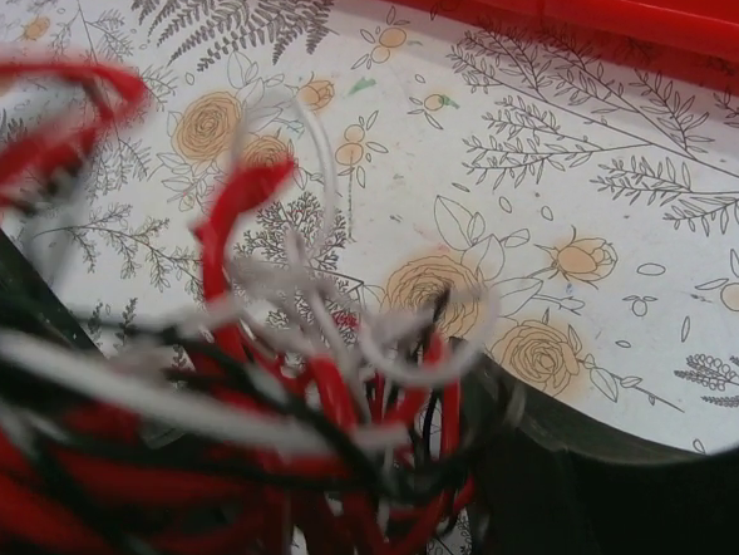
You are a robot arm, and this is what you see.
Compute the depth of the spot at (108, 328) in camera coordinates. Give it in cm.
About 22.6 centimetres.
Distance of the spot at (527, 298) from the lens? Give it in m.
About 0.175 metres.
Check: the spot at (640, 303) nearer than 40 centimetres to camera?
Yes.
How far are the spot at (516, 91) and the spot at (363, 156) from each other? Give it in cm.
About 6.8 centimetres.
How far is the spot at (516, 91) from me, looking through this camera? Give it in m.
About 0.201 metres.
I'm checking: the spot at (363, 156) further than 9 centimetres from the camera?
Yes.
